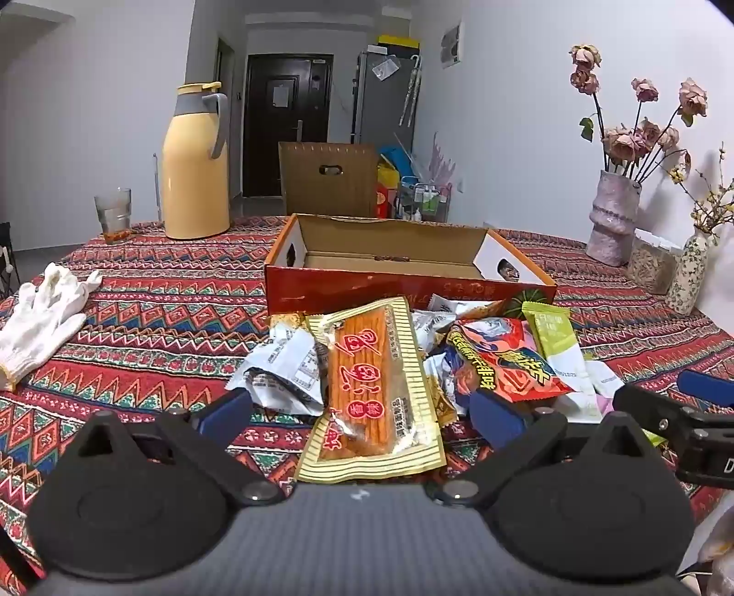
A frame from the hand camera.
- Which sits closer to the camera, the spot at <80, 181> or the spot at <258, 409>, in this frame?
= spot at <258, 409>
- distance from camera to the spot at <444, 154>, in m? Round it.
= 2.2
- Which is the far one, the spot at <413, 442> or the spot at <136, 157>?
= spot at <136, 157>
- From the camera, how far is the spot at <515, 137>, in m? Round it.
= 1.3
